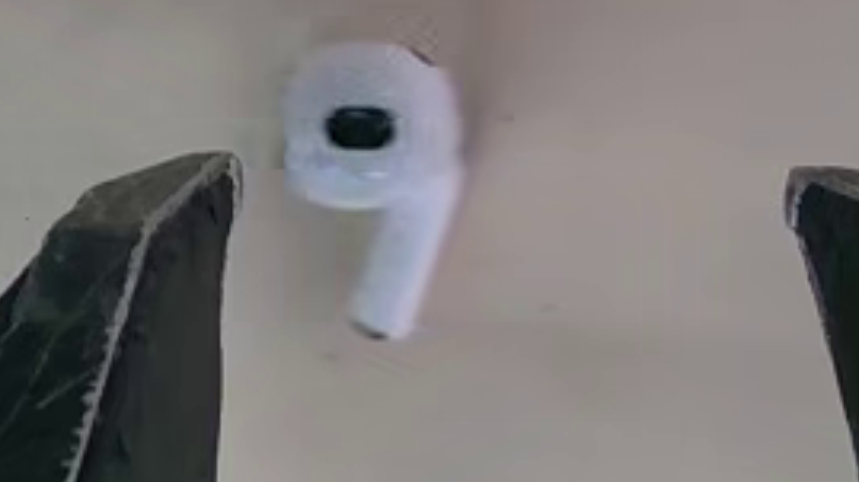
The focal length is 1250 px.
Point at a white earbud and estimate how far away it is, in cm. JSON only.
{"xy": [368, 116], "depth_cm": 11.2}
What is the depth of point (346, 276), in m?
0.12
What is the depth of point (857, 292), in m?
0.10
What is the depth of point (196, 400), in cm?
10.0
